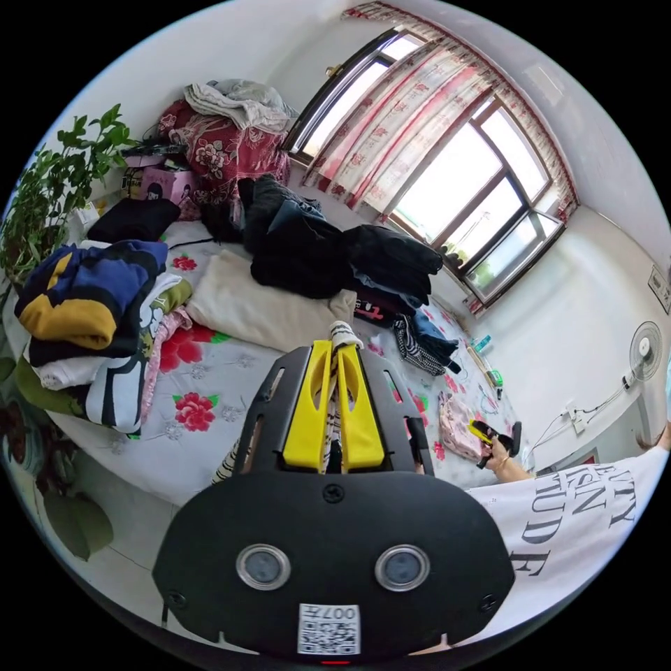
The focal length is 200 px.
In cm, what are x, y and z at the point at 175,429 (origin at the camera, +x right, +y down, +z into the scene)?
(-36.0, 19.5, 32.0)

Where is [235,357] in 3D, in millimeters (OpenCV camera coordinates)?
(-294, 45, 522)

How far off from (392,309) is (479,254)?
2.351 metres

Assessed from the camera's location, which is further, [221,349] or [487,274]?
[487,274]

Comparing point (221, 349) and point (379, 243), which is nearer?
point (221, 349)

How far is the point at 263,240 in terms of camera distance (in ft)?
2.435

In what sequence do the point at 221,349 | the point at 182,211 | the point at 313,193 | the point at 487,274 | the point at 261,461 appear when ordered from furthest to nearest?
1. the point at 487,274
2. the point at 313,193
3. the point at 182,211
4. the point at 221,349
5. the point at 261,461

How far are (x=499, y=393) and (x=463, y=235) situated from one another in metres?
2.083

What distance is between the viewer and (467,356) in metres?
1.790

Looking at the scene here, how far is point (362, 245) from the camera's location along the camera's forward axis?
76.3 centimetres

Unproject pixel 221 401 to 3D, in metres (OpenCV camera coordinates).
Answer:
(-0.291, 0.149, 0.427)

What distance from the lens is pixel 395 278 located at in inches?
31.95

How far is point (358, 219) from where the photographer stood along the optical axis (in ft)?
6.138

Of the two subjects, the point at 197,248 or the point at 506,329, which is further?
the point at 506,329

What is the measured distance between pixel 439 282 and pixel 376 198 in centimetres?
124.0

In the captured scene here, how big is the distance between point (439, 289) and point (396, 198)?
121.9cm

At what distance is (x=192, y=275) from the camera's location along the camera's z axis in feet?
1.941

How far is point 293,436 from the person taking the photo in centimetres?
6.7

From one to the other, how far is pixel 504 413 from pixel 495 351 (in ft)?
2.950

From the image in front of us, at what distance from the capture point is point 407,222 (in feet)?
6.806

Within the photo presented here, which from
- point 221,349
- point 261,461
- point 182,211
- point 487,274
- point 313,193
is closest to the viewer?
point 261,461

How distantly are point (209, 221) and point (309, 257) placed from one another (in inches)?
25.25

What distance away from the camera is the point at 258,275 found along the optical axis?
2.217ft
